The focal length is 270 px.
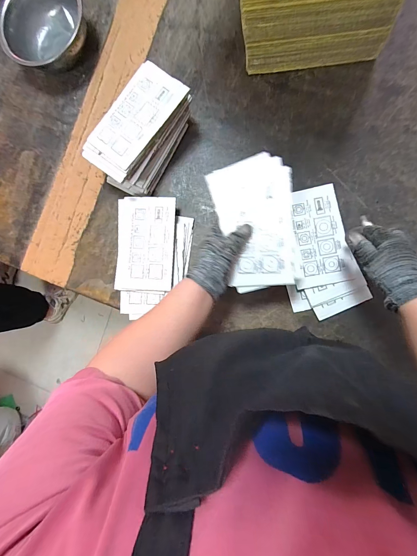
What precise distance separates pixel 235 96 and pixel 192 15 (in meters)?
0.187

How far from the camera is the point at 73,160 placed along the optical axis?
54.9 centimetres

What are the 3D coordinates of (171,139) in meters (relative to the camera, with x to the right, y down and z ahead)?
(-0.067, -0.247, 0.486)

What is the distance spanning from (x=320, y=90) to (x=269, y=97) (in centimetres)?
9.0

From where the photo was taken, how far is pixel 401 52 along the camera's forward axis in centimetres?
47.5

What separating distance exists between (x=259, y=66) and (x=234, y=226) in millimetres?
320

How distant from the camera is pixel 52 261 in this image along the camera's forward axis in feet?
1.795

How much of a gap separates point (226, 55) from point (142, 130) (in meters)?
0.242

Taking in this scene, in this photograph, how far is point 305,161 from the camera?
1.576ft

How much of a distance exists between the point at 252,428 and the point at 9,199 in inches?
25.80

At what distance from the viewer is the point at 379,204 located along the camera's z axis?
18.17 inches

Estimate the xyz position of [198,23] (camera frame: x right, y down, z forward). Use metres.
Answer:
(-0.020, -0.489, 0.521)

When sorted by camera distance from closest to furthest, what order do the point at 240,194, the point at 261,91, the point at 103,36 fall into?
the point at 240,194 → the point at 261,91 → the point at 103,36

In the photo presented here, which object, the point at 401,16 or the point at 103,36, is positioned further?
the point at 103,36

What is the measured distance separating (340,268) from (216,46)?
1.553 feet

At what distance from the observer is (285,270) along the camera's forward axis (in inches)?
15.41

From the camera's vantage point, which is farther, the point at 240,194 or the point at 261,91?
the point at 261,91

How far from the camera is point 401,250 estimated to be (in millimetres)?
334

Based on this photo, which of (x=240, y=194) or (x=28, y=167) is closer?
(x=240, y=194)

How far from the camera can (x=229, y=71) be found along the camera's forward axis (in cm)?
51.0

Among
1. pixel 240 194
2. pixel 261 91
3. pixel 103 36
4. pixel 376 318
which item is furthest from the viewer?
pixel 103 36

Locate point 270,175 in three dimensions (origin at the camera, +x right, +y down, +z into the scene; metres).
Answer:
(0.089, -0.146, 0.385)

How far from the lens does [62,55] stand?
51.8cm
